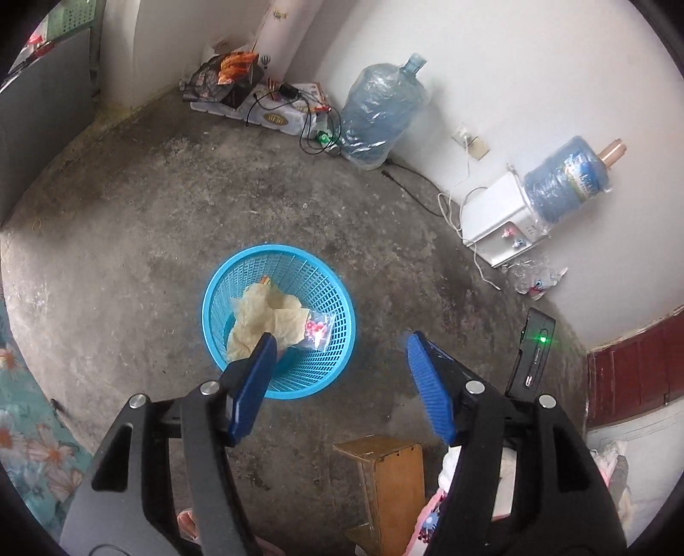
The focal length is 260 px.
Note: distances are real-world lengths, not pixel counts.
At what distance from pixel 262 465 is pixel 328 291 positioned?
0.425 m

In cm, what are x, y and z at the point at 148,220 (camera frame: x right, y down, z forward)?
(-50.7, -13.2, 53.3)

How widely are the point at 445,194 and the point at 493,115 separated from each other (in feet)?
1.620

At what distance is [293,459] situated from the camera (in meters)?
0.484

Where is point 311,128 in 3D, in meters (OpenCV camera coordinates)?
(-0.120, -0.535, 0.873)

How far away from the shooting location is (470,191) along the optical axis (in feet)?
3.810

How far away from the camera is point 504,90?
718 millimetres

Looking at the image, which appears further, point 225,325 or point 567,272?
point 567,272

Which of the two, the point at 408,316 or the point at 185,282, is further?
the point at 408,316

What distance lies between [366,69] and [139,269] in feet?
3.112

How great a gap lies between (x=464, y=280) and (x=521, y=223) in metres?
0.359

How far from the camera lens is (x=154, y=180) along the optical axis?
574mm

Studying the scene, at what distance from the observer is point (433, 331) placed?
2.704 ft

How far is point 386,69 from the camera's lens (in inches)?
27.60

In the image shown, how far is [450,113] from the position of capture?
898 mm

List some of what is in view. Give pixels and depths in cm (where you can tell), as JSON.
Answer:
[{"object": "wooden stool", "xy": [385, 479], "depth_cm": 37.8}, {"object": "white dispenser", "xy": [505, 218], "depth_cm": 93.3}, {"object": "round blue mesh basket", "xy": [278, 249]}, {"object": "wrapped water jug", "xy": [381, 116]}, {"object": "green light", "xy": [543, 340], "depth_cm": 16.8}]

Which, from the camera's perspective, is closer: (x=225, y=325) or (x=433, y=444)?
(x=225, y=325)

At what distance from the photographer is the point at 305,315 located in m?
0.493
